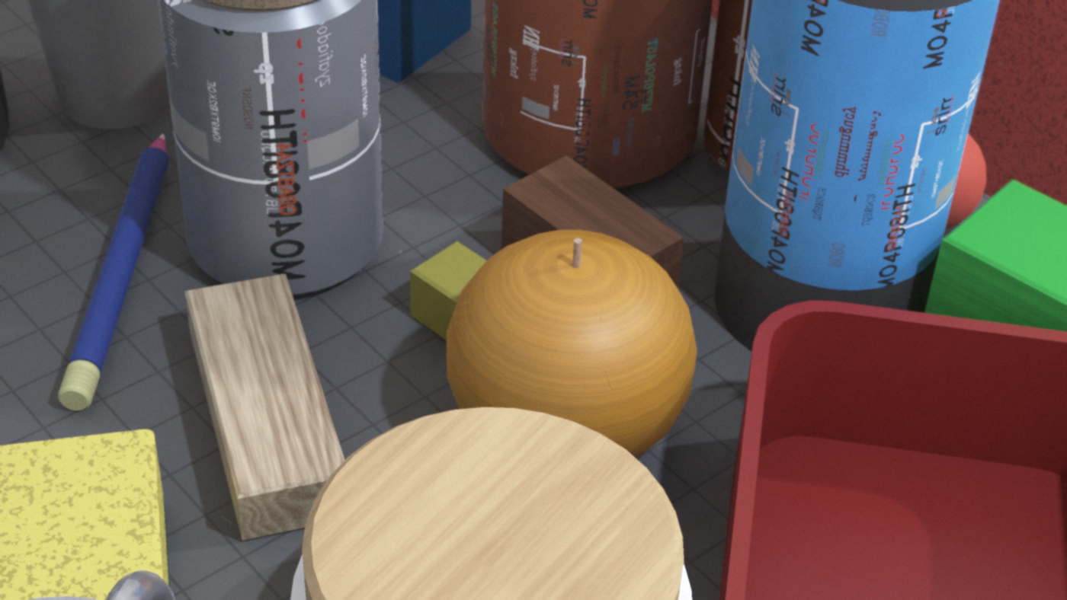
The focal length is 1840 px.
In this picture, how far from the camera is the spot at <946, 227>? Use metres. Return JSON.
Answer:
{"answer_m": 0.69}
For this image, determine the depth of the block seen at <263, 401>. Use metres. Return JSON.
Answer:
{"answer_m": 0.59}
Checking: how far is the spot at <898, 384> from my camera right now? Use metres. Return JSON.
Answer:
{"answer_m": 0.59}
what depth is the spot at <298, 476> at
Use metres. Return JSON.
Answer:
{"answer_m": 0.57}
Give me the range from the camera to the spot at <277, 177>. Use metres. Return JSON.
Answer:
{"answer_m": 0.62}
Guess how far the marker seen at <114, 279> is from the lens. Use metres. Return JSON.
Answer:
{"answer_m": 0.65}
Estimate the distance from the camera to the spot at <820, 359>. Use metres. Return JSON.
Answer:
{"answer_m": 0.59}
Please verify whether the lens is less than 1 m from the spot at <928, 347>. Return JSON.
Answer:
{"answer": true}
